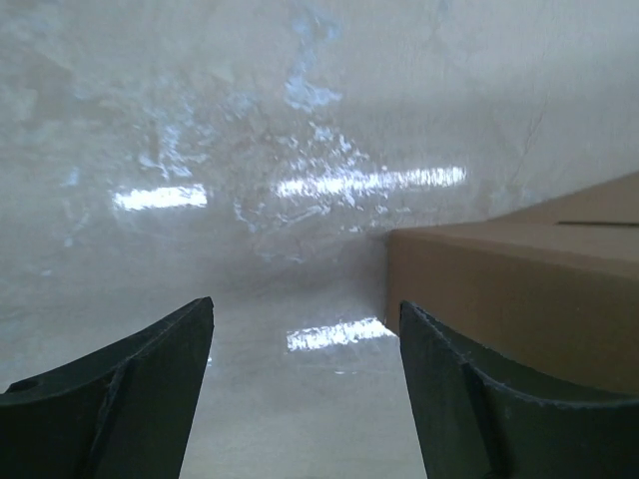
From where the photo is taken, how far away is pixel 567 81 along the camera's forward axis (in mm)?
250

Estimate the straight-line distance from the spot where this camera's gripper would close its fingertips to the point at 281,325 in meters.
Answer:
0.085

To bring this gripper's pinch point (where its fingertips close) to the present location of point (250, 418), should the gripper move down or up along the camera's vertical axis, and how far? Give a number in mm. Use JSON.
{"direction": "down", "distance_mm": 80}

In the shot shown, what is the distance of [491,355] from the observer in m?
0.091

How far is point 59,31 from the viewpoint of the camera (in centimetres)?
19.5

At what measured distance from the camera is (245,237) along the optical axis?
0.220m

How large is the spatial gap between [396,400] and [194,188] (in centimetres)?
17.8

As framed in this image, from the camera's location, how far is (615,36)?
25.4cm

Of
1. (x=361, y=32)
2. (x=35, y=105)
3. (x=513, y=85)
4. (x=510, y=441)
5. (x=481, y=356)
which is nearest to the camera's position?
(x=510, y=441)

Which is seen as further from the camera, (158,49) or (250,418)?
(250,418)

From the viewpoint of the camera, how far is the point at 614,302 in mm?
102

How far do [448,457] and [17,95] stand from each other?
245 mm

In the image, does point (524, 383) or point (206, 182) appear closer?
point (524, 383)

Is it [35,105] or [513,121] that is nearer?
[35,105]

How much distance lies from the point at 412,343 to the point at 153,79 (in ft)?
0.612

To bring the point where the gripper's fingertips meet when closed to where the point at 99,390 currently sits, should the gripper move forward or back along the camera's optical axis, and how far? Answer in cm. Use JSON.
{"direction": "back", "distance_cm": 7.6}

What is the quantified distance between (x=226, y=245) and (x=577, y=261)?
6.58 inches

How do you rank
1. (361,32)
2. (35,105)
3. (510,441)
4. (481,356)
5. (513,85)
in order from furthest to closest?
(513,85) > (361,32) > (35,105) > (481,356) > (510,441)

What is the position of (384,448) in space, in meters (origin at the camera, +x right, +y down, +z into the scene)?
(0.038, 0.131, 0.246)

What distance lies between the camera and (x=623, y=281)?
10.0 cm

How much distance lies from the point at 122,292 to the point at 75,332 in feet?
0.106

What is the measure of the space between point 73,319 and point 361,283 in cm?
16.1

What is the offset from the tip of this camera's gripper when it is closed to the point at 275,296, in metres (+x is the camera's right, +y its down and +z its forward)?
(-0.021, 0.007, 0.078)

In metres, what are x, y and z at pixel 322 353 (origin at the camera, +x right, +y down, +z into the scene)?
(-0.002, 0.067, 0.234)

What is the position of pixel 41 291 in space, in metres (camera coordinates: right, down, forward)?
(-0.150, 0.026, 0.203)

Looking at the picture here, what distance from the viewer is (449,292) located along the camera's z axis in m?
0.174

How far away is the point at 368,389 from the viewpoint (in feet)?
0.791
